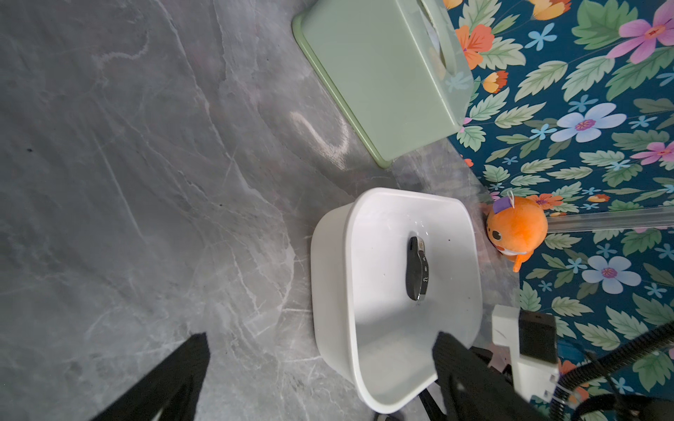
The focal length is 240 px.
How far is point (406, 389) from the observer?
19.4cm

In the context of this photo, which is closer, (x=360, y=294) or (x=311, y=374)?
(x=311, y=374)

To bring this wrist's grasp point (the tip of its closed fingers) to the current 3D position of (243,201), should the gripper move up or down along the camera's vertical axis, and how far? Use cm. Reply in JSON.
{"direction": "up", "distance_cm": 5.8}

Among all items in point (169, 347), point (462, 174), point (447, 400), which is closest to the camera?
point (447, 400)

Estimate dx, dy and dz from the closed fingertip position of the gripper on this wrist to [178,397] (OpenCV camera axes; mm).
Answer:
(-48, 6, -19)

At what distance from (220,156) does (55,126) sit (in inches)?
3.40

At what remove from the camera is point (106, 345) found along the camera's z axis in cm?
13.1

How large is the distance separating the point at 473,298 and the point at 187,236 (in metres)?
0.340

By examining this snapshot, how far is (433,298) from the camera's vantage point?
31.6 centimetres

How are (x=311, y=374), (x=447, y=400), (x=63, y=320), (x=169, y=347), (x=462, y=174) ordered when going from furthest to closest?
(x=462, y=174)
(x=311, y=374)
(x=169, y=347)
(x=63, y=320)
(x=447, y=400)

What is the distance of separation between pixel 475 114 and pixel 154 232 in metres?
0.525

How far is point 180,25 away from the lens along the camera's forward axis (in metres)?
0.177

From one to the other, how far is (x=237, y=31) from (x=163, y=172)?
13.6cm

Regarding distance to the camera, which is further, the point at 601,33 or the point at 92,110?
the point at 601,33

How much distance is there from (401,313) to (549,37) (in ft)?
1.313

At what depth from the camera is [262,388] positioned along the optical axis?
0.182m

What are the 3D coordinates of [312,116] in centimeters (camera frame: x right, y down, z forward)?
(-1.5, -9.4, 24.7)

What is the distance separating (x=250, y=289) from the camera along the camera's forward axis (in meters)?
0.185

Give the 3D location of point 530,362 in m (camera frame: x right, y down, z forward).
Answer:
(0.169, 0.117, 0.194)

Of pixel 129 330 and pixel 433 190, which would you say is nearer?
pixel 129 330

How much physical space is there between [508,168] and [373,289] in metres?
0.487

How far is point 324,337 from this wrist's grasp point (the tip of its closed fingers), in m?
0.111

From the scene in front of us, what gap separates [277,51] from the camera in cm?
23.0

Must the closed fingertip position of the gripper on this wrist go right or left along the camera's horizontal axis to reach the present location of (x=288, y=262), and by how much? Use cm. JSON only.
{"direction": "left", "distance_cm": 3.4}

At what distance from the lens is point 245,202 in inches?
7.53

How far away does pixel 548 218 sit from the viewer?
663 millimetres

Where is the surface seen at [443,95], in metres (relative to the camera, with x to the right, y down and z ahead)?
(0.112, -0.104, 0.224)
